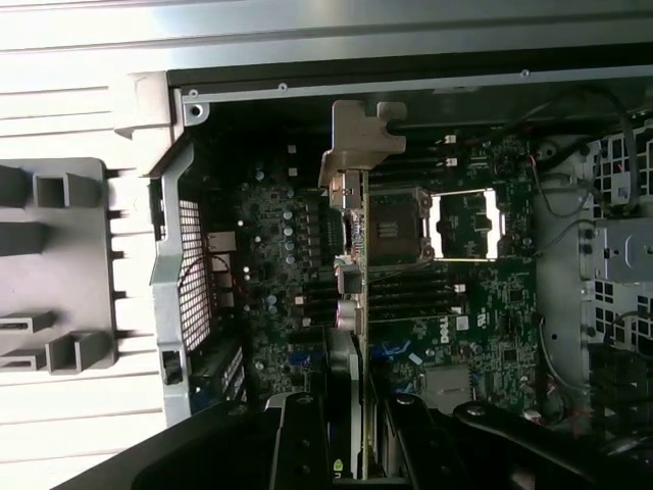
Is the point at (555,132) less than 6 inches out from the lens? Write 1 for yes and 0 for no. 0
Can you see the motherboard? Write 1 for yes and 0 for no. 1
